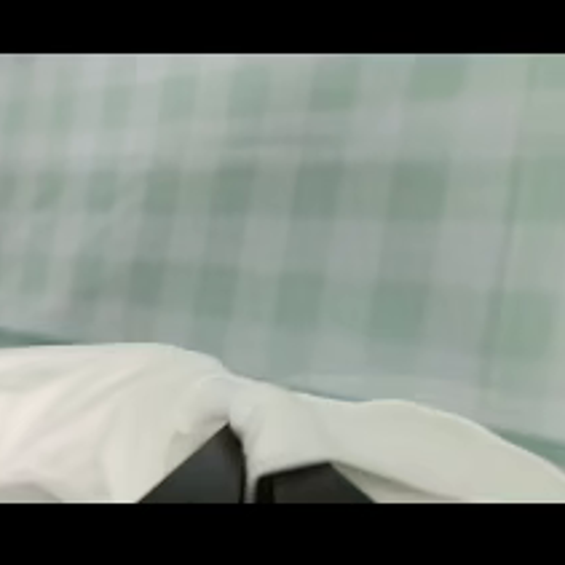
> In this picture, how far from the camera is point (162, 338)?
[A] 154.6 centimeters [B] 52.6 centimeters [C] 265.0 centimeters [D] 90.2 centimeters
B
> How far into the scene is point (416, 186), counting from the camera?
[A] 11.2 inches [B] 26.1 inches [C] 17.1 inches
C
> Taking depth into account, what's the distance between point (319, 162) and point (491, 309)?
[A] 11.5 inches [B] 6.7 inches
B
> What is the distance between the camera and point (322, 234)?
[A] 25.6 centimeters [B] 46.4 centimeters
B
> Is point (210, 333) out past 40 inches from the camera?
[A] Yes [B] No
B
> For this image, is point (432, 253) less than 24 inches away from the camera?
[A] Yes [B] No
A
